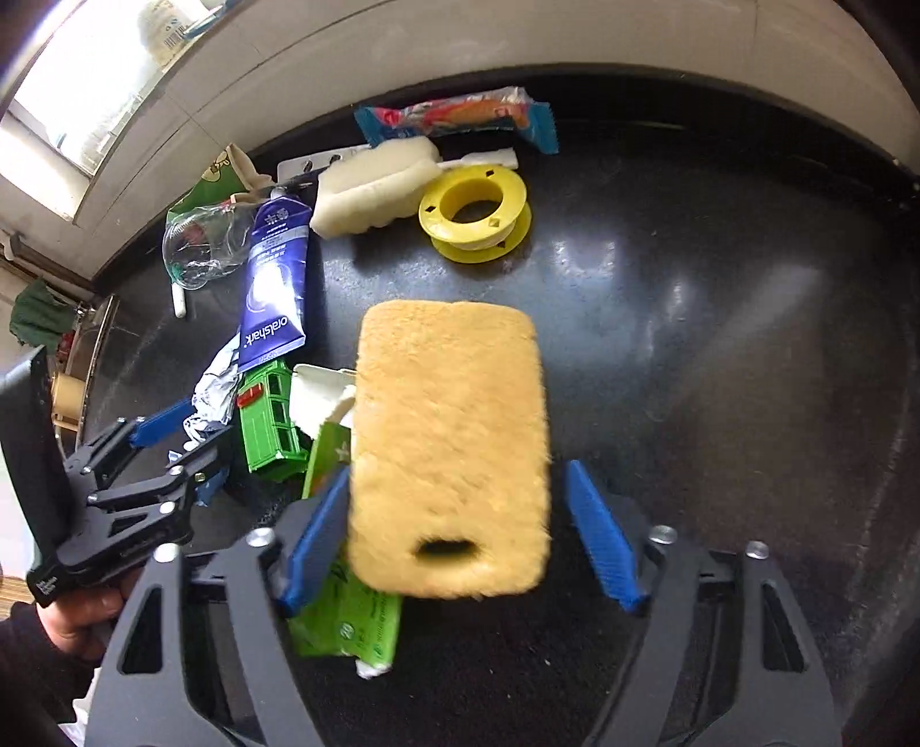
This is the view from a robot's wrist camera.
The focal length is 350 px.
Edge to edge, how wide is the yellow sponge?
1. 431 mm
2. 62 mm
3. 119 mm
4. 226 mm

2.

Give me the range from the camera to the torn green carton.
1. 60 mm
2. 107 mm

2.

Need depth of the yellow sponge from the camera.
1. 105 mm
2. 70 mm
3. 47 mm

1.

